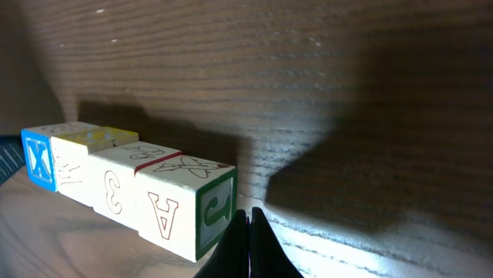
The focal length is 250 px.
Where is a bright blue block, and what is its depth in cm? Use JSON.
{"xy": [40, 162], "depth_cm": 13.2}
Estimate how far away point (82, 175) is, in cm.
11.6
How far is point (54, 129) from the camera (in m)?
0.136
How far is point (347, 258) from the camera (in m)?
0.095
